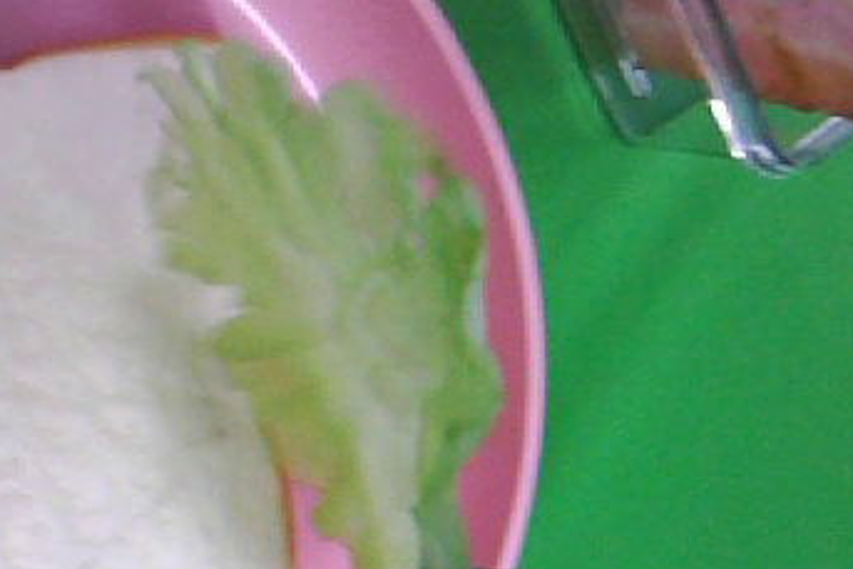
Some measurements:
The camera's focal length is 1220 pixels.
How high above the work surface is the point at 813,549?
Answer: About 0.000 metres
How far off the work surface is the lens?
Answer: About 0.218 metres
